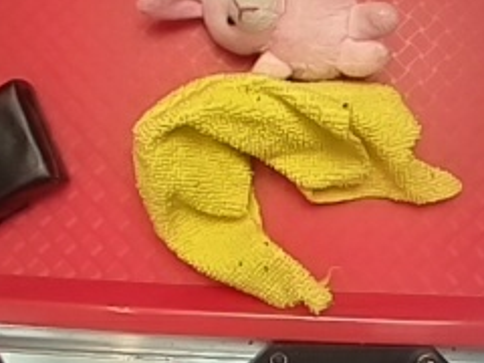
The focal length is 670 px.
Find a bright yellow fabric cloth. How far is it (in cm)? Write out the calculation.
Position in the image: (339, 138)
Edges: (181, 258), (378, 85)
Size in the image = sqrt((378 - 181)^2 + (258 - 85)^2) = 262 px
Physical size: about 10.3 cm
Depth = focal length * physical size / size in the image = 670 * 10.3 / 262 = 26.3 cm
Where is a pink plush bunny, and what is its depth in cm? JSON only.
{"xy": [309, 27], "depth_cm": 25.6}
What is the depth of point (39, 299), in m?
0.267
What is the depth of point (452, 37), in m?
0.287
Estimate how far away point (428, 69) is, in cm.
28.5
